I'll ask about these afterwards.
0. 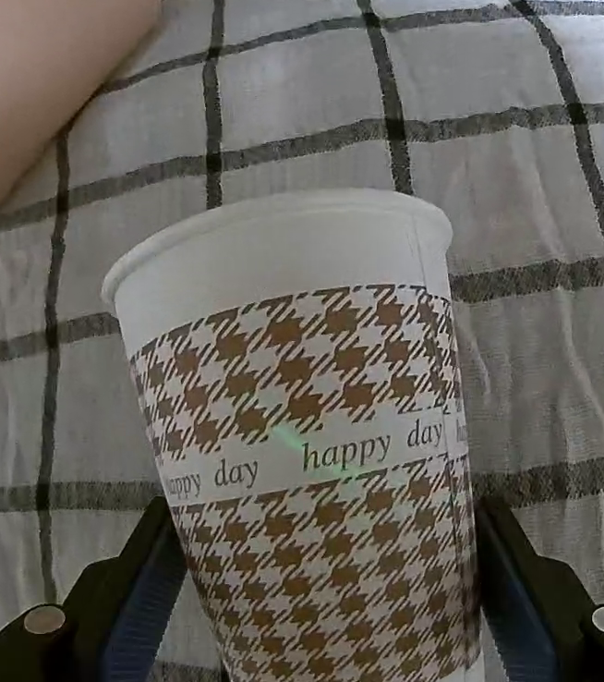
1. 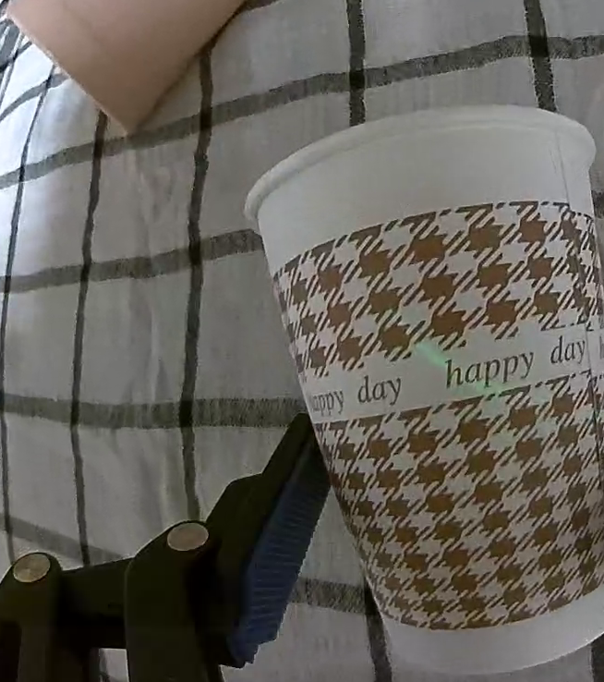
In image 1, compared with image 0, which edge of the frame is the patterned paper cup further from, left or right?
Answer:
left
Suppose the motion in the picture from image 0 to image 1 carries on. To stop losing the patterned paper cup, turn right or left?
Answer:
right
